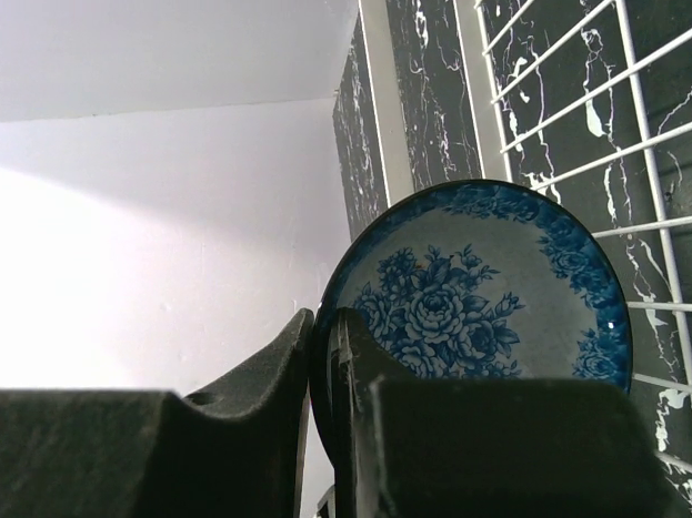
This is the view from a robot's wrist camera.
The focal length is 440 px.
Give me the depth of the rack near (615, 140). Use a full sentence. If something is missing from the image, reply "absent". The picture puts the rack near (615, 140) at a depth of 8.2 inches.
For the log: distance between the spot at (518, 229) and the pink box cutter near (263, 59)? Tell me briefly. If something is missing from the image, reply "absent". absent
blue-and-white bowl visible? Yep
